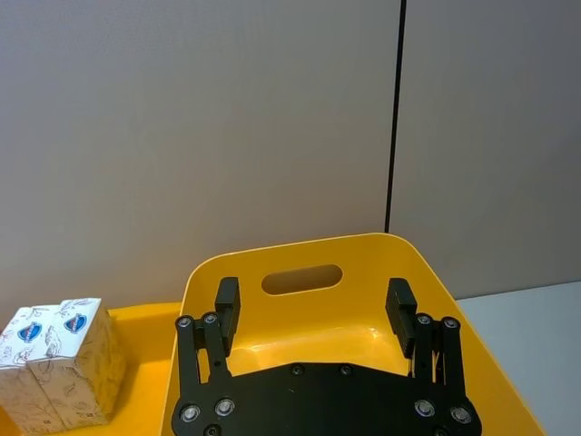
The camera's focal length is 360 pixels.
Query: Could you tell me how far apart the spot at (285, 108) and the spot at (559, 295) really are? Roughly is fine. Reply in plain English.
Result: They're about 39 cm apart.
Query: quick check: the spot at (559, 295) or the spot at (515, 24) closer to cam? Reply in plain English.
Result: Looks like the spot at (515, 24).
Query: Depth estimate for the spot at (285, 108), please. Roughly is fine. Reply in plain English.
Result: Roughly 27 cm.
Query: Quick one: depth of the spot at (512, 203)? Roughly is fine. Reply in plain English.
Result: It's about 35 cm away.
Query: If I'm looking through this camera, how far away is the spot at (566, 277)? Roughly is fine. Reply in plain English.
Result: It's about 42 cm away.
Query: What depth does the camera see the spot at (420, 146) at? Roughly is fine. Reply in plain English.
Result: Looks like 30 cm.
